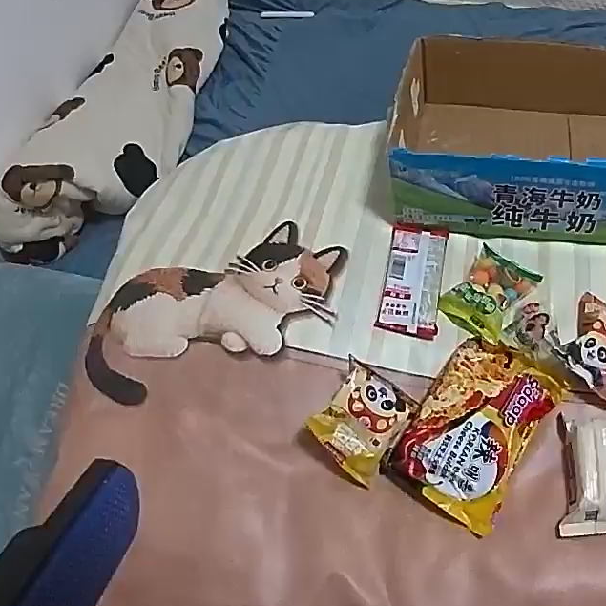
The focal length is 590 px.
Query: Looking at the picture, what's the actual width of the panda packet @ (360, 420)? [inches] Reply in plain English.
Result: The panda packet @ (360, 420) is roughly 2.6 in across.
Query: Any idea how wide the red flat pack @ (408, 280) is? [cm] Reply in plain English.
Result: For the red flat pack @ (408, 280), the width is 5.7 cm.
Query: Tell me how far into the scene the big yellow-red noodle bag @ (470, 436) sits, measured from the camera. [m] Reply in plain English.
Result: The distance from the camera to the big yellow-red noodle bag @ (470, 436) is 0.489 m.
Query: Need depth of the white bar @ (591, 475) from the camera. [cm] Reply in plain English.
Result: The z-distance from the camera to the white bar @ (591, 475) is 45.9 cm.
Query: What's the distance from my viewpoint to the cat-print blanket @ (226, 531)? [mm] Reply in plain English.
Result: In camera coordinates, the cat-print blanket @ (226, 531) has a depth of 463 mm.
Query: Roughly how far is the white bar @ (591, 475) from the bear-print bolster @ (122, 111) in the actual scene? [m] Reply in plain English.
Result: The vector from the white bar @ (591, 475) to the bear-print bolster @ (122, 111) has a length of 1.181 m.
